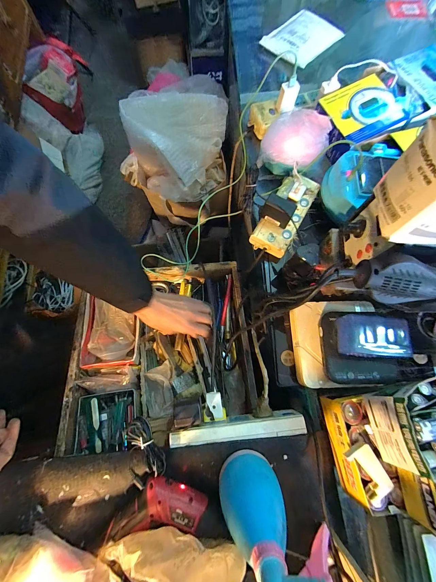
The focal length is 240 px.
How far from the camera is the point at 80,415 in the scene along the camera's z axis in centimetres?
46.2

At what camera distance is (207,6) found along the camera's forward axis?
1.282m

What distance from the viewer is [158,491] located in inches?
12.82

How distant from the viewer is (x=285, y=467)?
1.226ft

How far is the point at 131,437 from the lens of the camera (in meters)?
0.361

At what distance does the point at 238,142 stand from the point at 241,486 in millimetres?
666

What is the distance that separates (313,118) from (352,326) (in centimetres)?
39.1

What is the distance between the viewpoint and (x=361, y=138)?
1.571 feet

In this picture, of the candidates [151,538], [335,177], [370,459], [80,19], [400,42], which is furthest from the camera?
[80,19]

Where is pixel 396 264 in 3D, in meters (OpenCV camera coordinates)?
(0.182, -0.027, 0.244)

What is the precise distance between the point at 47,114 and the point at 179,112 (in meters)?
0.973

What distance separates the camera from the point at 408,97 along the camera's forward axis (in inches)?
18.78

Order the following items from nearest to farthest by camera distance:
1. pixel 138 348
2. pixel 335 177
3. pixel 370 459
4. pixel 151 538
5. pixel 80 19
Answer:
pixel 151 538, pixel 370 459, pixel 335 177, pixel 138 348, pixel 80 19

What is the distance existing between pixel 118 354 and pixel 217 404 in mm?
244

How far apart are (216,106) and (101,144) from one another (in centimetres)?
109.1

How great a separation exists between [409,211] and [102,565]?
0.533m

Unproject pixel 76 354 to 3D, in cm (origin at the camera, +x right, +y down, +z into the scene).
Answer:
(-29.9, 13.4, 50.3)

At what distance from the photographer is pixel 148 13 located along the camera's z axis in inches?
48.30

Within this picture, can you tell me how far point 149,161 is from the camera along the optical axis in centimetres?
74.4

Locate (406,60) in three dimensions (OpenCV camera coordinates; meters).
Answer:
(0.413, -0.504, 0.524)

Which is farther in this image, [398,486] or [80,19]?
[80,19]

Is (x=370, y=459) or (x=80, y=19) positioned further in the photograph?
(x=80, y=19)

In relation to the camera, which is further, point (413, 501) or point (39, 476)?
point (39, 476)
